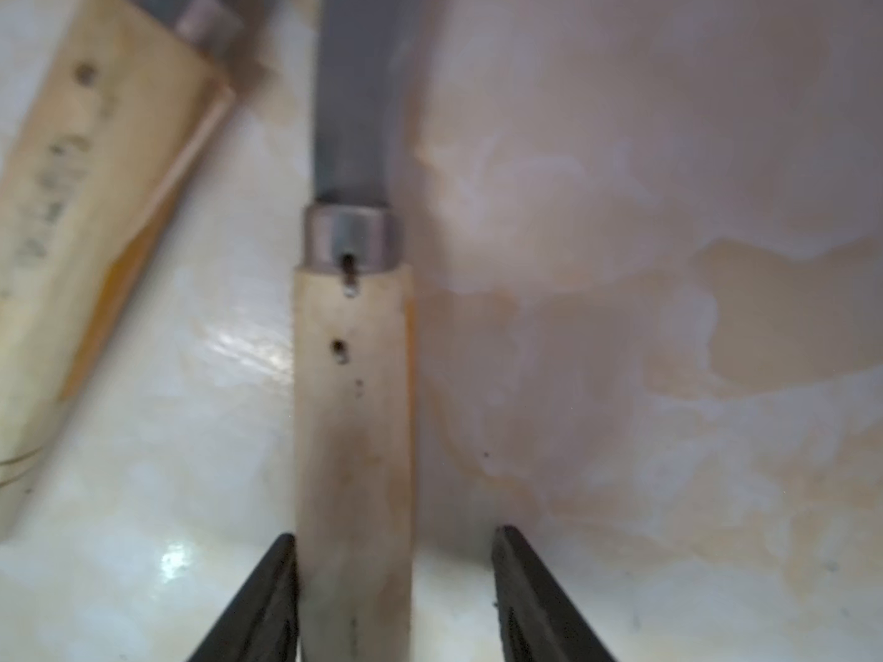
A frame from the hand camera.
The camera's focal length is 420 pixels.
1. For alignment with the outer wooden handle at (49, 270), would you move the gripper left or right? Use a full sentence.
With respect to the fingers, the outer wooden handle at (49, 270) is located on the left.
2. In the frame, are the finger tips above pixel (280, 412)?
No.
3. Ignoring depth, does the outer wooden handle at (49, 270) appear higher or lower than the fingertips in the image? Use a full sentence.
The outer wooden handle at (49, 270) is higher in the image.
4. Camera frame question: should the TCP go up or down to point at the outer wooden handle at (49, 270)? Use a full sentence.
In the camera picture, the vertical way to aim at the outer wooden handle at (49, 270) is up.
